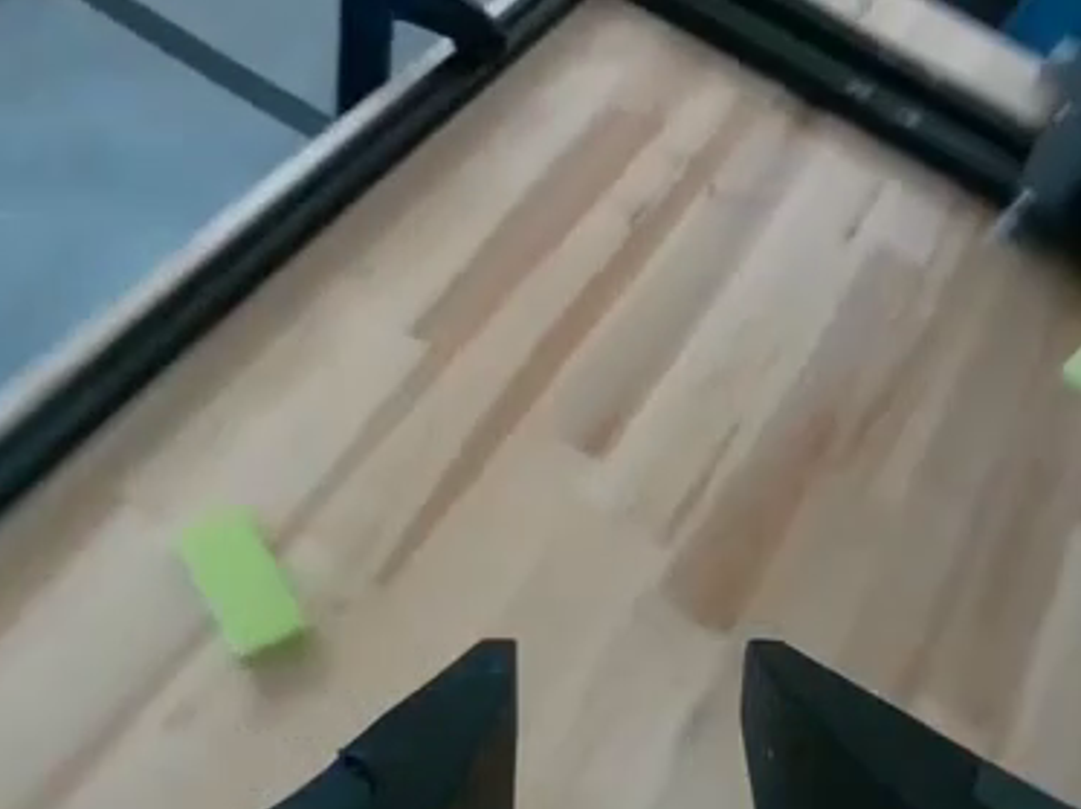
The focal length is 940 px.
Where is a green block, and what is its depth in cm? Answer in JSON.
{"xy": [227, 555], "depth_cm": 37.1}
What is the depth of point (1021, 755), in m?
0.415
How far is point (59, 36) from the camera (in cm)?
170.5
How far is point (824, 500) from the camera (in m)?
0.460
